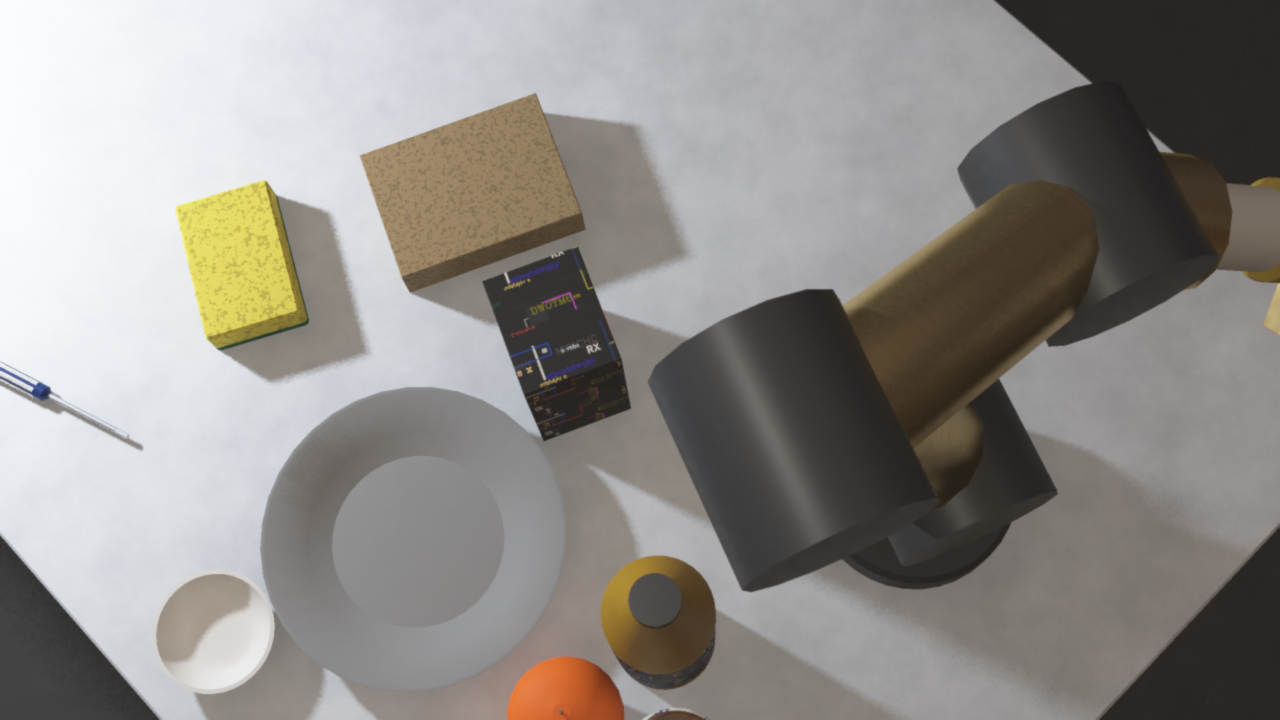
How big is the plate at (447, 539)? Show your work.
True size ≈ 20.8 cm
Edge pixels: (261, 539), (566, 539)
Size in the image = 566 − 261 = 305 px
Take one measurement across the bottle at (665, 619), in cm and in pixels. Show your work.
True size ≈ 6.7 cm
Edge pixels: (611, 647), (712, 596)
Size in the image = √((712 − 611)² + (647 − 596)²) = 113 px
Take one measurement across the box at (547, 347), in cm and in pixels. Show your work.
True size ≈ 6.5 cm
Edge pixels: (511, 361), (608, 326)
Size in the image = √((608 − 511)² + (361 − 326)²) = 103 px
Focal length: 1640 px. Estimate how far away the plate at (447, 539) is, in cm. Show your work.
Distance from the camera = focal length × true size / size in the image = 1640 × 20.8 / 305 = 111.8 cm
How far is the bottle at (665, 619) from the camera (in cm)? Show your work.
Distance from the camera = focal length × true size / size in the image = 1640 × 6.7 / 113 = 97.2 cm
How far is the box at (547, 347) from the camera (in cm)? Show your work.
Distance from the camera = focal length × true size / size in the image = 1640 × 6.5 / 103 = 103.5 cm
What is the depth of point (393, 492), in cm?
113.7
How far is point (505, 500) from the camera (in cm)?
113.0
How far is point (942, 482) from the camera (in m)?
0.89
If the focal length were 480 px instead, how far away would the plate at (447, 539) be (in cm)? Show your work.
Distance from the camera = focal length × true size / size in the image = 480 × 20.8 / 305 = 32.7 cm
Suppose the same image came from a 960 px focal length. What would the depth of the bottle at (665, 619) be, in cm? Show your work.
Distance from the camera = focal length × true size / size in the image = 960 × 6.7 / 113 = 56.9 cm
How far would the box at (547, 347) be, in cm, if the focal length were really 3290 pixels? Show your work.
Distance from the camera = focal length × true size / size in the image = 3290 × 6.5 / 103 = 207.6 cm
